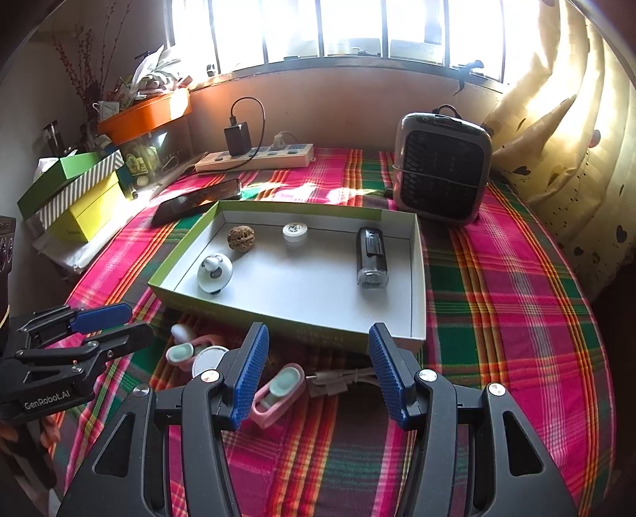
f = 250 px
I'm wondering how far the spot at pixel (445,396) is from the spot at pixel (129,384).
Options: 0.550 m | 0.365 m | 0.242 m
0.242 m

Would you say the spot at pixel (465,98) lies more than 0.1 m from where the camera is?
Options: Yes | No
Yes

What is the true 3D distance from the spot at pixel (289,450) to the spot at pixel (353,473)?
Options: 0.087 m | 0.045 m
0.045 m

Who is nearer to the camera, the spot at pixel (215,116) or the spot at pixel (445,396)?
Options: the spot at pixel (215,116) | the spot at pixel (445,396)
the spot at pixel (445,396)

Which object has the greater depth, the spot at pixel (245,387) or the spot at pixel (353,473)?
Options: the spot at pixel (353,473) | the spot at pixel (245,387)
the spot at pixel (353,473)

